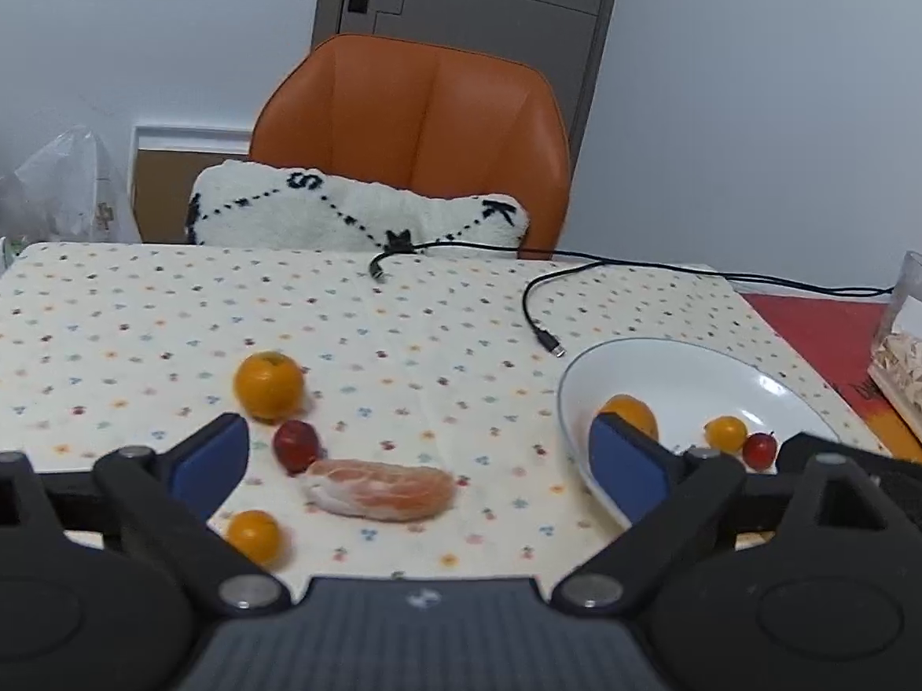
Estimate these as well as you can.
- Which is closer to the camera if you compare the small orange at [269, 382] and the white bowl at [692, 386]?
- the small orange
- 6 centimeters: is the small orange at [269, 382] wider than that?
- nope
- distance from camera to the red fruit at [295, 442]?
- 27.4 centimeters
